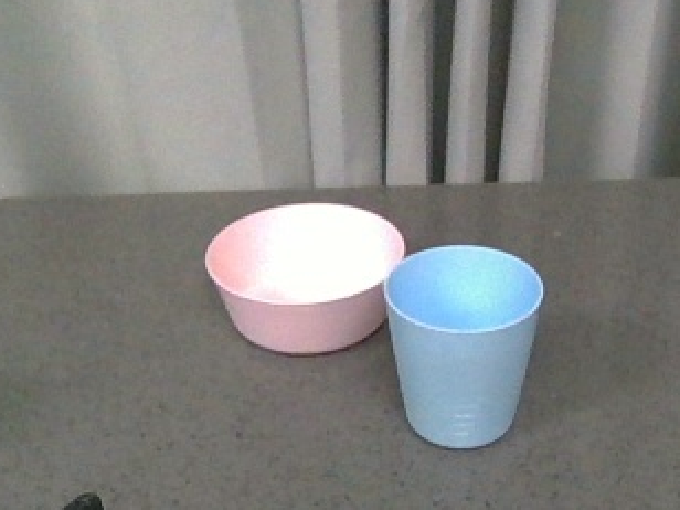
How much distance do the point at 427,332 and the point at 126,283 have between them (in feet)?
0.892

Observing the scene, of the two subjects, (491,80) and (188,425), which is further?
(491,80)

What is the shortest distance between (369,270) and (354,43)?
0.606 ft

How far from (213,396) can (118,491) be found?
0.080m

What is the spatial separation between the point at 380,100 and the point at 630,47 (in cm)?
19.2

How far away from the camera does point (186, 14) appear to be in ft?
2.125

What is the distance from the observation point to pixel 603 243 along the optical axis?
612mm

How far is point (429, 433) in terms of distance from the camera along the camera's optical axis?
0.438m

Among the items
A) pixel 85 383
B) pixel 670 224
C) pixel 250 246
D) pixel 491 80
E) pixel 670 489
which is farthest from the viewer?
pixel 491 80

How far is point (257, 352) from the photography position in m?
0.519

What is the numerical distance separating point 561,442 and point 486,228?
0.770 ft

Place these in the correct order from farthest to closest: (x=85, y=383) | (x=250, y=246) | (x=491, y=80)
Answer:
1. (x=491, y=80)
2. (x=250, y=246)
3. (x=85, y=383)

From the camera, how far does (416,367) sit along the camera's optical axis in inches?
16.37

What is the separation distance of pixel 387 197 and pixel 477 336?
316 mm

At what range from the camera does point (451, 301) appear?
1.491 feet

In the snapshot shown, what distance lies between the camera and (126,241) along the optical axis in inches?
25.51

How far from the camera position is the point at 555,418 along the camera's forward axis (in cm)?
45.2

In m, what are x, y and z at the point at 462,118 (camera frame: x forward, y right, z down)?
(0.680, 0.095, -0.104)

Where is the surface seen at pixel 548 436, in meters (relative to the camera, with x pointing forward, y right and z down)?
(0.440, 0.107, 0.093)

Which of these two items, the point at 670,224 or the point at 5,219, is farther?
the point at 5,219

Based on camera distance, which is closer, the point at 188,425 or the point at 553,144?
the point at 188,425

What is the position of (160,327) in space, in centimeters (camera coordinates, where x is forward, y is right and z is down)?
(54.7, -11.0, 4.5)

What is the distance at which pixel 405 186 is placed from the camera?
70.9cm
